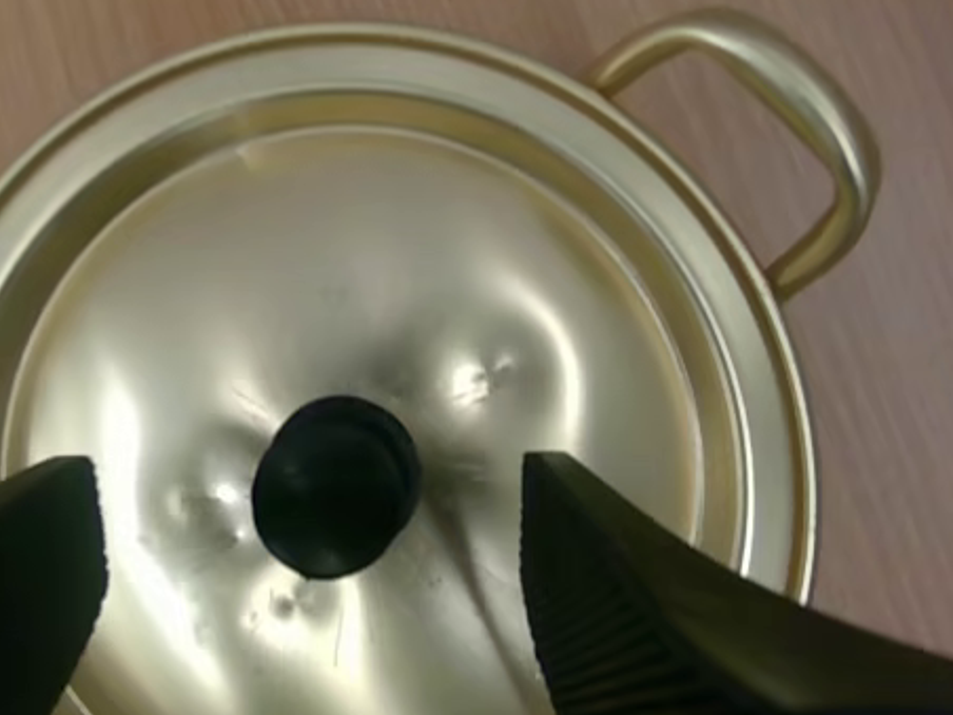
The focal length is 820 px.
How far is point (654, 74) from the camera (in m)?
0.224
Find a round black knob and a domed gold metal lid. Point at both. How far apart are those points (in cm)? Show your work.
Round black knob: at (336, 486), depth ≈ 12.7 cm
Domed gold metal lid: at (340, 256), depth ≈ 15.7 cm
Difference across the image ≈ 3.6 cm
Depth difference = 15.7 − 12.7 = 3.0 cm
Straight-line distance = √(difference across the image² + depth difference²) = √(3.6² + 3.0²) = 4.7 cm
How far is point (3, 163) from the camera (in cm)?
22.8
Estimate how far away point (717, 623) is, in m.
0.066
